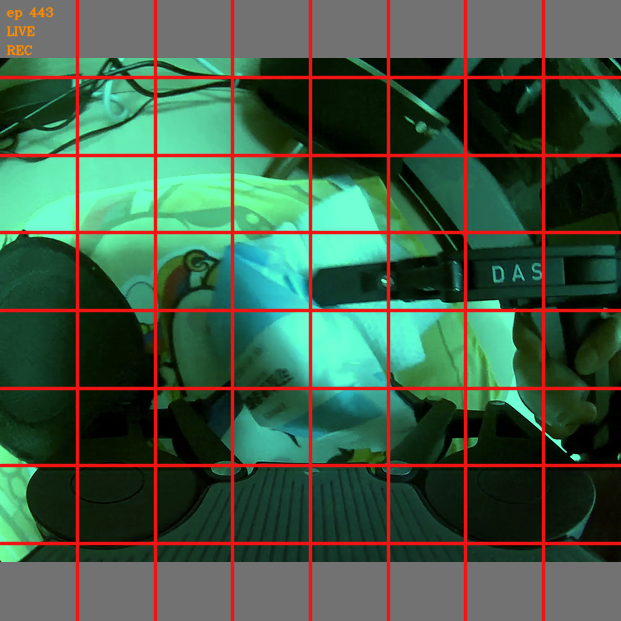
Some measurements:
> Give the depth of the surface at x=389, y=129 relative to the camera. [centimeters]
20.5
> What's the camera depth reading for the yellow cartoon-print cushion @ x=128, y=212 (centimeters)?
17.0
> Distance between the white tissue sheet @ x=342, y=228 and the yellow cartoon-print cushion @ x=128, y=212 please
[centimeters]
15.1
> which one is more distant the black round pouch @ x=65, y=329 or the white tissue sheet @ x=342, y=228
white tissue sheet
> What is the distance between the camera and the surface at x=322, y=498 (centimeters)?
5.2
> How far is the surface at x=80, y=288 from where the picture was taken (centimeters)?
10.7
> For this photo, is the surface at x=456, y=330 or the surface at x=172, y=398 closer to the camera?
surface at x=172, y=398
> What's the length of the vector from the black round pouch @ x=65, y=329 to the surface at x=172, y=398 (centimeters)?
6.8
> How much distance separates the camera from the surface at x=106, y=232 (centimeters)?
15.6
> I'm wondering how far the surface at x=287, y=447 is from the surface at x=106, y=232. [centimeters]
18.3
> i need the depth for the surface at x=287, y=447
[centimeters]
16.0
